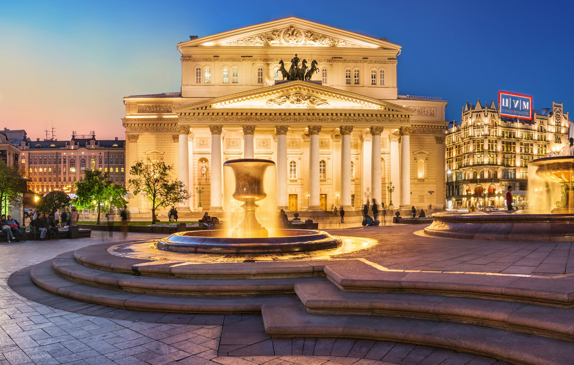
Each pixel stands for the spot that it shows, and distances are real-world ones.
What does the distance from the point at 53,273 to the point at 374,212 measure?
73.2 ft

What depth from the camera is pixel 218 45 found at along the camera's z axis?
157 feet

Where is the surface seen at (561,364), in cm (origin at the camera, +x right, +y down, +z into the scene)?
(250, 166, 380)

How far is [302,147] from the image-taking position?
155 ft

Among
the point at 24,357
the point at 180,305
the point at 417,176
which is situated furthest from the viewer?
the point at 417,176

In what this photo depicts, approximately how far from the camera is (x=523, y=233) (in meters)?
11.1

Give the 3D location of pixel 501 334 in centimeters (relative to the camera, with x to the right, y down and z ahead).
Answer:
(240, 170, 468)

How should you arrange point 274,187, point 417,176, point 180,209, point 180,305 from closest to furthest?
point 180,305
point 274,187
point 180,209
point 417,176

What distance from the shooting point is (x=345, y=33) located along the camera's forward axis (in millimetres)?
47984

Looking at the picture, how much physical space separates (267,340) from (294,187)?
42018 millimetres

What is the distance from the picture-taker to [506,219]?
11.9 meters

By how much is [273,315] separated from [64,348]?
8.55 feet

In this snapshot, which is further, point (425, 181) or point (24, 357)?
point (425, 181)

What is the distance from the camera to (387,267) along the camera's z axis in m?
7.49

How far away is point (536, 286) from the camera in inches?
209

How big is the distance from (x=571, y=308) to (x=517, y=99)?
77849 millimetres

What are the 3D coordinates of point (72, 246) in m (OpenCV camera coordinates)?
(-9.10, 2.70, 18.24)

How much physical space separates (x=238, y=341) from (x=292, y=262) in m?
2.89

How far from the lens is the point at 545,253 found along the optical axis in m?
8.58

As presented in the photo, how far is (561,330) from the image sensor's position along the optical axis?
426 centimetres

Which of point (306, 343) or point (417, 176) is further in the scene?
point (417, 176)

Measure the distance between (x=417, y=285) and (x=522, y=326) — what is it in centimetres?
153

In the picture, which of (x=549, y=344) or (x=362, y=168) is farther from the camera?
(x=362, y=168)
